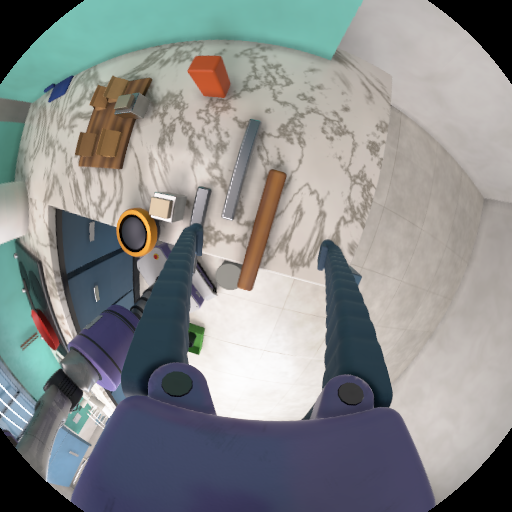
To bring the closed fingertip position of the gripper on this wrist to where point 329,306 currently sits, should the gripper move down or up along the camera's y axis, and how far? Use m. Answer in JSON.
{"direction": "down", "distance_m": 0.060}

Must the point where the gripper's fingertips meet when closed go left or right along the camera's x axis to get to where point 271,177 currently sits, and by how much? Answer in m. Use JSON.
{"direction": "right", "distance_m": 0.023}

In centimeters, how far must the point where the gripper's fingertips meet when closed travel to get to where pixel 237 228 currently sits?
14.1

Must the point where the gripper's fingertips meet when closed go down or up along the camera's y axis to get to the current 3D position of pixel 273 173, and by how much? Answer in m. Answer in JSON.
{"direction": "up", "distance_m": 0.154}

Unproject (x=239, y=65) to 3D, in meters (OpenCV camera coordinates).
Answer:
(-0.042, -0.484, 0.292)

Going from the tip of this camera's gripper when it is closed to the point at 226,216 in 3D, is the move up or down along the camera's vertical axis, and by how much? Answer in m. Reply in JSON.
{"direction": "up", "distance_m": 0.068}

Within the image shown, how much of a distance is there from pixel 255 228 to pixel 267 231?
0.088 ft

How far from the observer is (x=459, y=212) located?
1155mm

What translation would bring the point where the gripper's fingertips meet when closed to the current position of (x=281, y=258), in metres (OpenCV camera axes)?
(0.052, 0.025, 0.140)

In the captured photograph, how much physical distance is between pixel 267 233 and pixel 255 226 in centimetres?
3.0

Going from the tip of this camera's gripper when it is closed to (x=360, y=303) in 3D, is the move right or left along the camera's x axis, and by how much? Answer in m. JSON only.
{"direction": "right", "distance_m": 0.061}

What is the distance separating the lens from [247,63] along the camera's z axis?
0.289 metres

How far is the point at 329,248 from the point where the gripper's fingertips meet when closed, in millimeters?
108

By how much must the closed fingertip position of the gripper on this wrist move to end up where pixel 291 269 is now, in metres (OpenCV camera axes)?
(0.078, 0.052, 0.147)

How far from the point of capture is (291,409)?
2145 millimetres

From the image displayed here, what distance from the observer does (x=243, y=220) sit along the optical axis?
0.419 meters

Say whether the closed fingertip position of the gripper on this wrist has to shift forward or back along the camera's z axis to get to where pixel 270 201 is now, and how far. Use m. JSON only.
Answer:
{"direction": "forward", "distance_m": 0.078}

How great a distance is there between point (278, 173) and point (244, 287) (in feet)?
0.895

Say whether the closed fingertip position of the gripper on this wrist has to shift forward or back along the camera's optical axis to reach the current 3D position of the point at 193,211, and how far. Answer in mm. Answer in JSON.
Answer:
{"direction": "forward", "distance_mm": 101}

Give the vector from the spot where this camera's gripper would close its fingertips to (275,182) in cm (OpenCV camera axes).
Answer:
(3.2, -13.5, 6.5)
